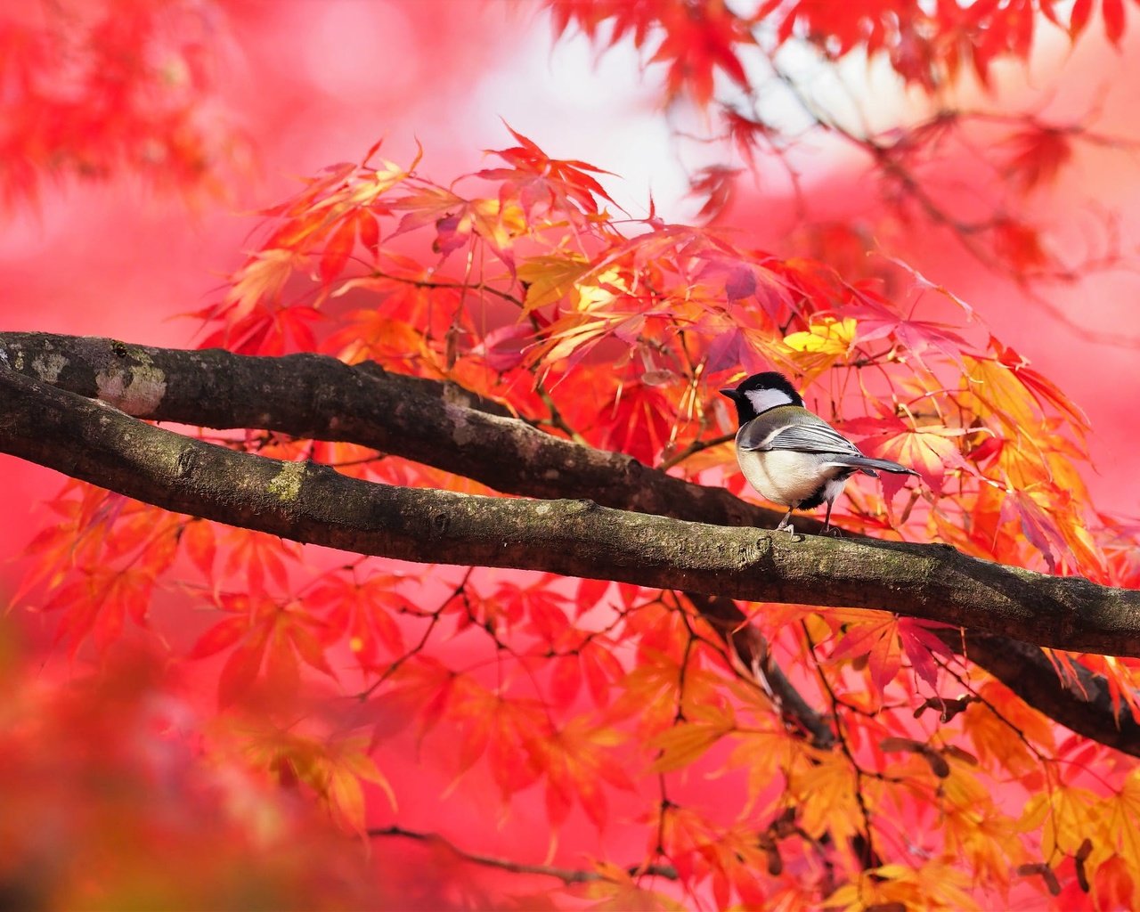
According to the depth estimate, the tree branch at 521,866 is 1.192m from the camera.
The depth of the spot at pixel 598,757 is 1.124m.
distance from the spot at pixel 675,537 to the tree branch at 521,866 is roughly 0.467m
